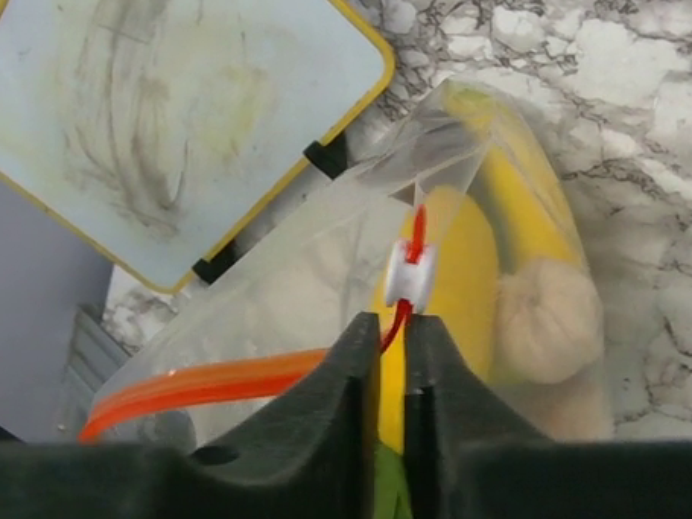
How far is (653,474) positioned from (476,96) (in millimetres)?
355

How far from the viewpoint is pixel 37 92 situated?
1.566 feet

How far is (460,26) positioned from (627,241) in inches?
6.71

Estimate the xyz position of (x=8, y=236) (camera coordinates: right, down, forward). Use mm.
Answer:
(-315, -22, 661)

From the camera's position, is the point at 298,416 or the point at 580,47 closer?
the point at 298,416

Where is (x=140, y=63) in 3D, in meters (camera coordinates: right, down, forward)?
(-0.132, -0.128, 0.443)

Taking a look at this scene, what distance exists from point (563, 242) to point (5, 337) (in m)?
0.596

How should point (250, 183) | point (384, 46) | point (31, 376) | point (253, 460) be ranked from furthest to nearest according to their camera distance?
1. point (31, 376)
2. point (250, 183)
3. point (384, 46)
4. point (253, 460)

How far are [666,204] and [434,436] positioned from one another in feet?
0.887

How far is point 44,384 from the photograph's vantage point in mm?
745

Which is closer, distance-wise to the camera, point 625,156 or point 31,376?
point 625,156

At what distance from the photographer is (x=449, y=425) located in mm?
83

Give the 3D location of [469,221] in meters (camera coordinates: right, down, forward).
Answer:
(0.059, -0.018, 0.311)

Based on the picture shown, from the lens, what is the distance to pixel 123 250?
0.549 metres

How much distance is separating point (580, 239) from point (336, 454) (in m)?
0.271

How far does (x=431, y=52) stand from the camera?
1.350ft

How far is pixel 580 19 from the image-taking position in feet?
1.112

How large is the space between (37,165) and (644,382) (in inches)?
17.58

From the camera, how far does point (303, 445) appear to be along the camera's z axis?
78 millimetres

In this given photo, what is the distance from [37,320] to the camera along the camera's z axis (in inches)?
28.08

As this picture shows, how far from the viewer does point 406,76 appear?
425 millimetres

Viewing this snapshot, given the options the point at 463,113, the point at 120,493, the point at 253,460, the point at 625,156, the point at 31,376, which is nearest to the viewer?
the point at 120,493

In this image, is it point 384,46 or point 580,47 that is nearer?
point 580,47
